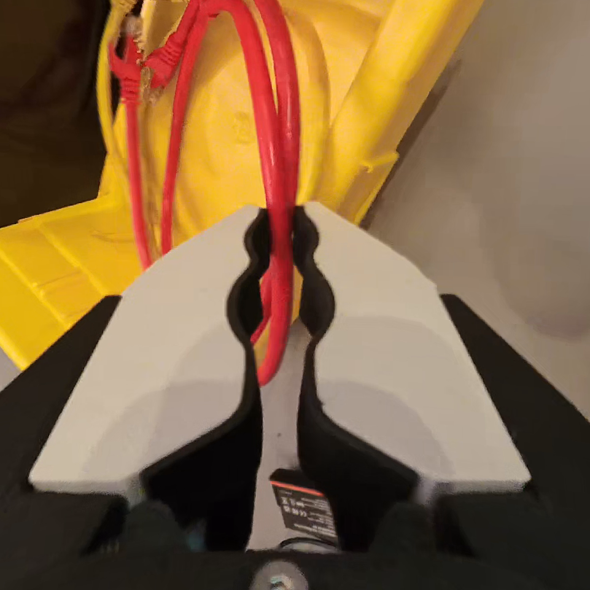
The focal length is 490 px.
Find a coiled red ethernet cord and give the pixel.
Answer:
(280, 107)

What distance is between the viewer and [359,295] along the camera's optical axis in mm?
94

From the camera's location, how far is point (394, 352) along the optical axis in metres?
0.083

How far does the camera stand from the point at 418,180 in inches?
7.62

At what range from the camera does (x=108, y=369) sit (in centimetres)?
7.9

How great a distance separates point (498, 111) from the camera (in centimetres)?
16.9

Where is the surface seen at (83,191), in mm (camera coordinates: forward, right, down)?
(279, -124, -62)

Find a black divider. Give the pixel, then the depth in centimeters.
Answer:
(64, 18), 20.0 centimeters

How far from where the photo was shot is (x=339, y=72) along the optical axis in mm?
191

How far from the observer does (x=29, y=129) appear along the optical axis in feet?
0.736

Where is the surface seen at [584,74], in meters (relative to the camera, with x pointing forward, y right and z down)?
(0.152, 0.091, -0.071)

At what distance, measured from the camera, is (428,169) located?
0.190 meters
